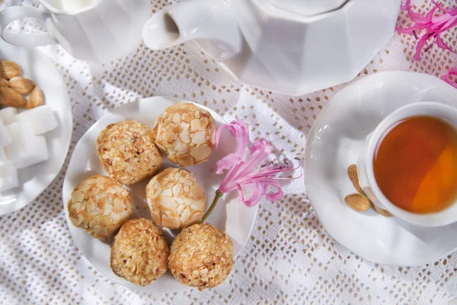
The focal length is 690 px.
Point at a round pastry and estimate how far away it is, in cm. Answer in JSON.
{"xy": [128, 152], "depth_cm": 53.1}
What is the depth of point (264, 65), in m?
0.46
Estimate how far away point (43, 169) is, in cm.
57.0
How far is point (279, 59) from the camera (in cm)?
45.0
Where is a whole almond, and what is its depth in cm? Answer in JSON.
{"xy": [357, 202], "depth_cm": 53.8}
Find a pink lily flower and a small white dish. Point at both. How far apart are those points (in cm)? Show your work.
Pink lily flower: pixel (249, 168), depth ≈ 55.3 cm
Small white dish: pixel (205, 176), depth ≈ 57.1 cm
Gap in the image plane ≈ 3.7 cm
Depth gap = 57.1 - 55.3 = 1.8 cm
Total distance = sqrt(gap in the image plane^2 + depth gap^2) = sqrt(3.7^2 + 1.8^2) = 4.1 cm
